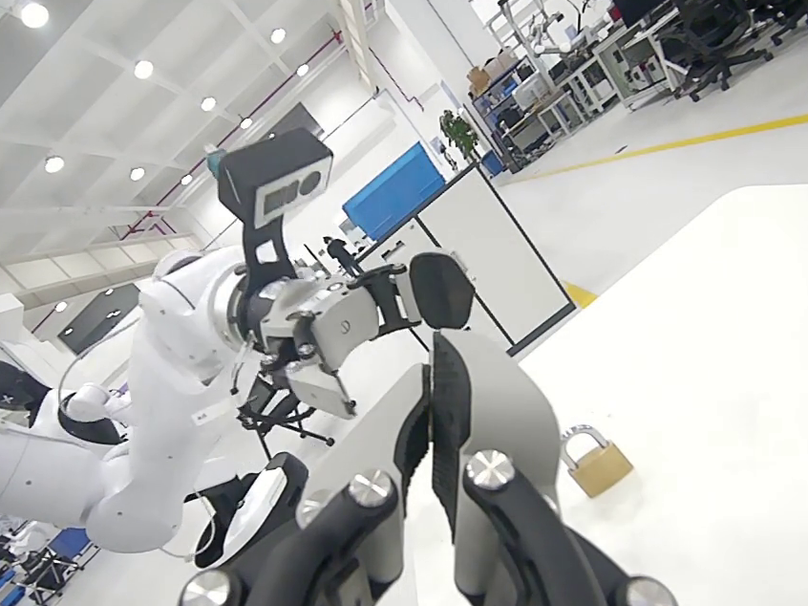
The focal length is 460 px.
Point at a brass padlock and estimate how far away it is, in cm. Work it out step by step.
Position in the image: (599, 467)
Edge pixels: (570, 428), (612, 485)
Size in pixels = sqrt((612 - 570)^2 + (485 - 428)^2) = 71 px
Physical size ≈ 6.1 cm
Distance = focal length * physical size / size in pixels = 460 * 6.1 / 71 = 39.5 cm
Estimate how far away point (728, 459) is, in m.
0.313
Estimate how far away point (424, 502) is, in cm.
57.7
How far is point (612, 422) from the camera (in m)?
0.428
